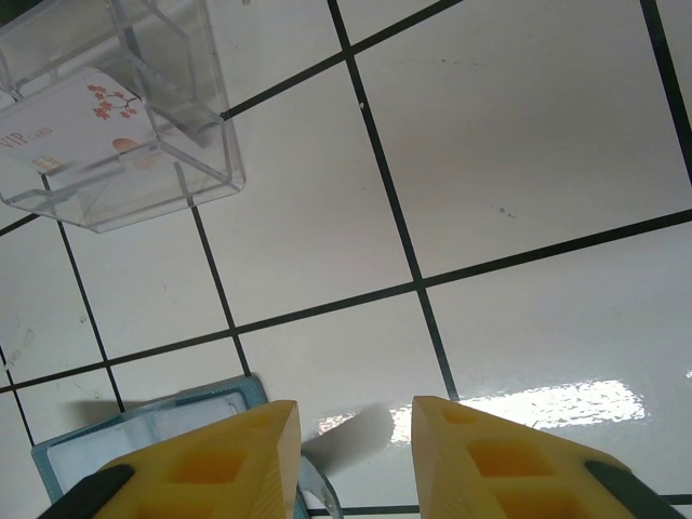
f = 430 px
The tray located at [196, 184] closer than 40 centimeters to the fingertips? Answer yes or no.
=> yes
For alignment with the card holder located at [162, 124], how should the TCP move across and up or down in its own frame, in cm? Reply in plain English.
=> To center the card holder located at [162, 124] on the tool axis, the gripper moves 8 centimeters to the left and 4 centimeters up.
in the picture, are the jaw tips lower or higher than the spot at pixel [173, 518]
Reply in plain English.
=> The jaw tips are higher in the picture.
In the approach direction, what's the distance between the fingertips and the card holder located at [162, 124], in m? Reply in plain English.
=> The gripper's remaining advance to be level with the card holder located at [162, 124] is 0.13 meters.
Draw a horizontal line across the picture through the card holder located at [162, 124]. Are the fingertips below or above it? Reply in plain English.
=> In the picture, the fingertips are below the card holder located at [162, 124].
